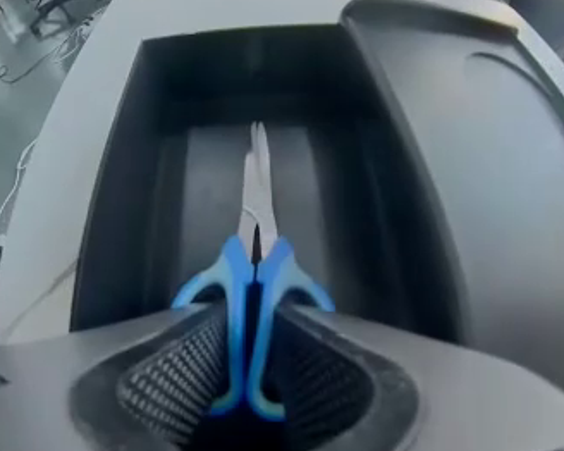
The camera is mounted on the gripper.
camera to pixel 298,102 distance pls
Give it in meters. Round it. 0.19 m
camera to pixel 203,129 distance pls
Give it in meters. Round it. 0.18 m
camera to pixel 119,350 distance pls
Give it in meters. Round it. 0.07 m
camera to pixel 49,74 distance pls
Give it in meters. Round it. 1.08 m
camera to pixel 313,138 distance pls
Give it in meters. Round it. 0.19 m
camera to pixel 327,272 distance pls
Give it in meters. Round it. 0.16 m
